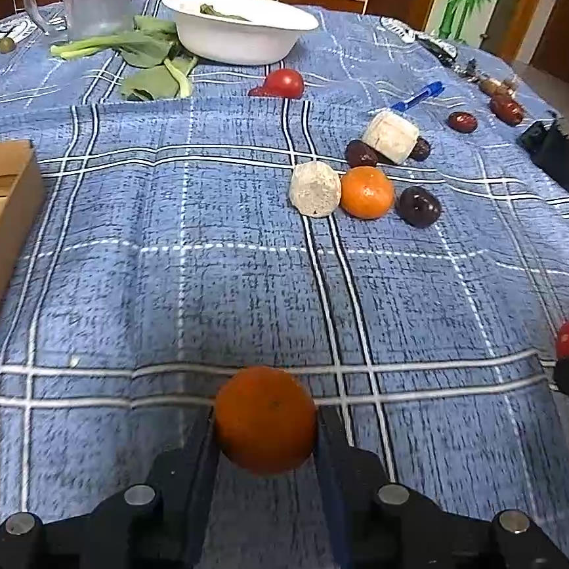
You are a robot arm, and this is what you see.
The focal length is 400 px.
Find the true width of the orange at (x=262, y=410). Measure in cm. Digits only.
3

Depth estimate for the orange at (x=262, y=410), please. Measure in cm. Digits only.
11

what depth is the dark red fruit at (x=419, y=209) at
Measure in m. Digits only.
0.23

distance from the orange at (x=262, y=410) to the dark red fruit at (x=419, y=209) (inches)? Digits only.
7

